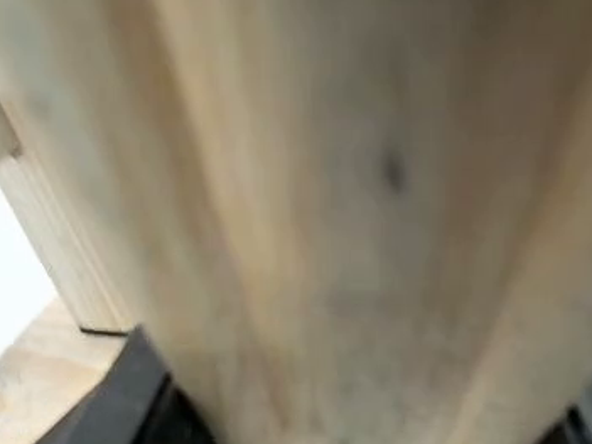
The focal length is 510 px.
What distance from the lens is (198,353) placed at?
6.2 centimetres

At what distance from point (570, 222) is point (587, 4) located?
0.017 m

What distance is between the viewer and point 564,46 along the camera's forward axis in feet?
0.110

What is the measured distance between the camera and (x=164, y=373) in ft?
0.211

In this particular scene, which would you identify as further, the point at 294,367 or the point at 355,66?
the point at 294,367

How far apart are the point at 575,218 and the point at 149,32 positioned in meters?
0.038

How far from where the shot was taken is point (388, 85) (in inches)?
1.47

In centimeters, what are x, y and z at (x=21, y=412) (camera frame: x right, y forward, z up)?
(-11.3, 22.2, -7.9)

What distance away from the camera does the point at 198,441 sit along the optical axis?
6.8 cm

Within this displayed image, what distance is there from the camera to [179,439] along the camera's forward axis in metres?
0.064

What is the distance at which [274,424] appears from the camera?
0.066 meters

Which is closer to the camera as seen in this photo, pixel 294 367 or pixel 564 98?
pixel 564 98

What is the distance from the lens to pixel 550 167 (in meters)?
0.039

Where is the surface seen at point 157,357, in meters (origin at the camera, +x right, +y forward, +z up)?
(-0.017, 0.065, -0.017)

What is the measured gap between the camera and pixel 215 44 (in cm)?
4.0

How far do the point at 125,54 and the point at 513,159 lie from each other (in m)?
0.032

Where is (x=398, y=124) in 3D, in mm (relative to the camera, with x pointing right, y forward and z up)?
(8, 38, 7)
